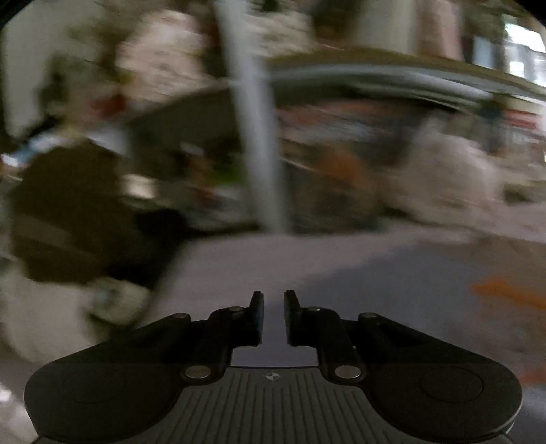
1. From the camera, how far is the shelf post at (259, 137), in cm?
It's 40.9 centimetres away.
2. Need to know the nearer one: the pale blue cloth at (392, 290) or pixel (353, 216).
The pale blue cloth at (392, 290) is closer.
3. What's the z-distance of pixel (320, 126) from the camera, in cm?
Approximately 39.3 centimetres.
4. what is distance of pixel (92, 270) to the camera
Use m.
0.326 metres.
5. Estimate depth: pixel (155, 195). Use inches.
Estimated at 21.2 inches.
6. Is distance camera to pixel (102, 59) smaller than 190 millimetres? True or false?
False
